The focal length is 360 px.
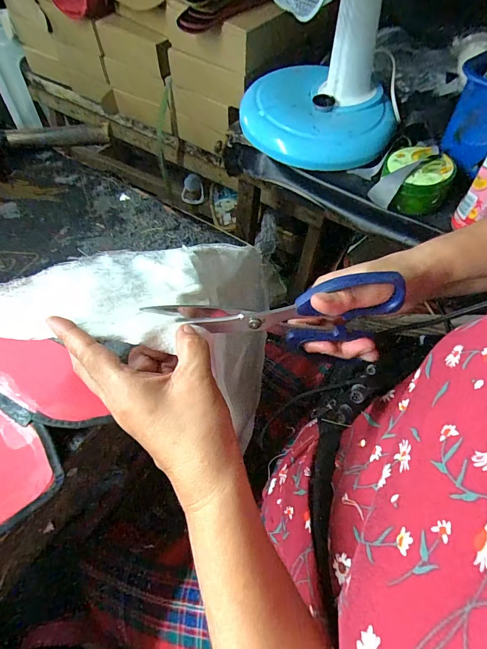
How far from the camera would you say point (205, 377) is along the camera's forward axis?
0.225 meters

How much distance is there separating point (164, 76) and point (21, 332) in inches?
34.92

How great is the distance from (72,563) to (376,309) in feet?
1.603

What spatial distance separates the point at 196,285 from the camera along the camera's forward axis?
1.062ft

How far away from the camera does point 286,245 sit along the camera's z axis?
1097 millimetres

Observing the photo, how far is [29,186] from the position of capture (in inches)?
18.78

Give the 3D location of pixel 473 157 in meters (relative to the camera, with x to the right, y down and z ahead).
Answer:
(0.355, -0.257, 0.553)

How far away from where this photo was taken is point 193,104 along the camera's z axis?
0.882 m

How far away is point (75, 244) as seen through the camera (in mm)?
423

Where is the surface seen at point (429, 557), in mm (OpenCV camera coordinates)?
(83, 105, 161)

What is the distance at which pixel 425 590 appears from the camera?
15.3cm

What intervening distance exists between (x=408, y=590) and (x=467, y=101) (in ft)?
2.068

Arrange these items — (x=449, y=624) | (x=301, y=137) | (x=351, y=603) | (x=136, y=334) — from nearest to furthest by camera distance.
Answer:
(x=449, y=624), (x=351, y=603), (x=136, y=334), (x=301, y=137)

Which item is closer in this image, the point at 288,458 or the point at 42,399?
the point at 42,399

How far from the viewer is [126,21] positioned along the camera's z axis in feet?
2.943

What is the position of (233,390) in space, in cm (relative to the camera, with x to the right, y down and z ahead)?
(-1.1, 7.4, 40.4)

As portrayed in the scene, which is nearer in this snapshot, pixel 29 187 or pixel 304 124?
pixel 29 187

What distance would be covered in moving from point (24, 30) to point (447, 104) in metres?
1.385

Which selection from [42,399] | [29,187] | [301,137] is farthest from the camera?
[301,137]

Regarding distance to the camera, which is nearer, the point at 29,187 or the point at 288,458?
the point at 288,458

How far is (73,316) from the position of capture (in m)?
0.260

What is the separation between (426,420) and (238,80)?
0.863 metres

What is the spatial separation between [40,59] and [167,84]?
62.6 centimetres
